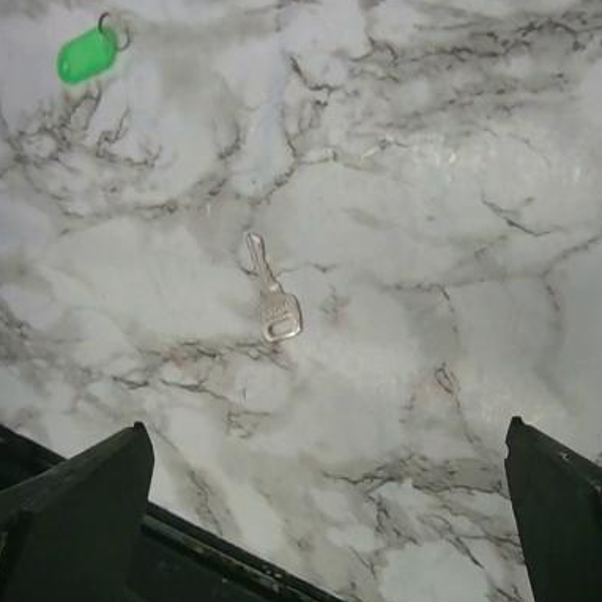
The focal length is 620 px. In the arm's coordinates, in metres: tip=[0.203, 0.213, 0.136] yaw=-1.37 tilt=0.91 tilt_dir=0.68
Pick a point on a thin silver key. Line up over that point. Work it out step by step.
Thin silver key: pixel (279, 317)
Spot straight below the gripper: (488, 382)
Error right in the image ≈ -0.103 m
Error up in the image ≈ 0.027 m
Image right, in the arm's axes = (cos(yaw), sin(yaw)) = (cos(-1.37), sin(-1.37)) = (0.199, -0.980)
Image up, in the arm's axes = (-sin(yaw), cos(yaw)) = (0.980, 0.199)
Move = error right × image right + error up × image up = -0.103 × (0.199, -0.980) + 0.027 × (0.980, 0.199) = (0.006, 0.106) m
New position = tip + move = (0.203, 0.213) + (0.006, 0.106) = (0.209, 0.319) m
Distance to move = √(0.006² + 0.106²) = 0.106 m
Lined up before the move (within 0.02 m)? 0.106 ≥ 0.02, so no
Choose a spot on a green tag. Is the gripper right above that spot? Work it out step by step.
Green tag: pixel (84, 57)
Spot straight below the gripper: (488, 382)
Error right in the image ≈ -0.225 m
Error up in the image ≈ 0.170 m
Image right, in the arm's axes = (cos(yaw), sin(yaw)) = (cos(-1.37), sin(-1.37)) = (0.199, -0.980)
Image up, in the arm's axes = (-sin(yaw), cos(yaw)) = (0.980, 0.199)
Move = error right × image right + error up × image up = -0.225 × (0.199, -0.980) + 0.170 × (0.980, 0.199) = (0.122, 0.254) m
New position = tip + move = (0.203, 0.213) + (0.122, 0.254) = (0.325, 0.467) m
Distance to move = √(0.122² + 0.254²) = 0.282 m
Lined up (within 0.02 m)? 0.282 ≥ 0.02, so no
